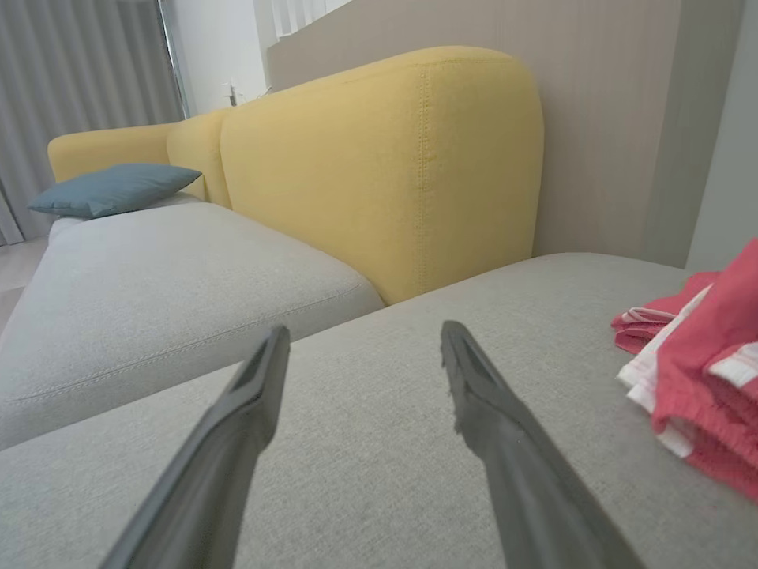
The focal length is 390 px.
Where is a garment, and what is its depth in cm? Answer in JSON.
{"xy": [747, 378], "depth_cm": 20.0}
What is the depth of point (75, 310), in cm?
55.9
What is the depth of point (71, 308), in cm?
56.7
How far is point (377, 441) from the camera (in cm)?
25.2
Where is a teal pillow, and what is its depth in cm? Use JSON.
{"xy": [115, 190], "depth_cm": 137.1}
